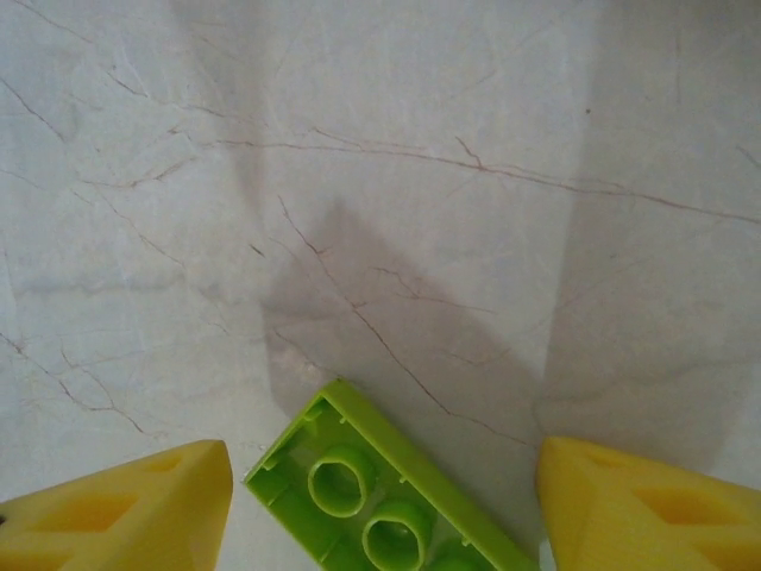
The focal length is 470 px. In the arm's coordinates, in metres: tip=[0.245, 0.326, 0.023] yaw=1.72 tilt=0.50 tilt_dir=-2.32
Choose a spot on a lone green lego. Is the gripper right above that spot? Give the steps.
Lone green lego: pixel (357, 506)
Where the gripper would land: (385, 459)
Offset right in the picture ~ -0.005 m
Offset up in the picture ~ -0.009 m
Picture right, in the arm's axes = (cos(yaw), sin(yaw)) = (cos(1.72), sin(1.72)) = (-0.149, 0.989)
Picture up, in the arm's axes = (-sin(yaw), cos(yaw)) = (-0.989, -0.149)
Move = offset right * picture right + offset up * picture up = -0.005 * (-0.149, 0.989) + (-0.009) * (-0.989, -0.149) = (0.010, -0.004) m
Goal = tip + move = (0.245, 0.326) + (0.010, -0.004) = (0.255, 0.322) m
Distance to move = sqrt(0.010**2 + (-0.004)**2) = 0.011 m
Lined up (within 0.02 m)? 0.011 < 0.02, so yes
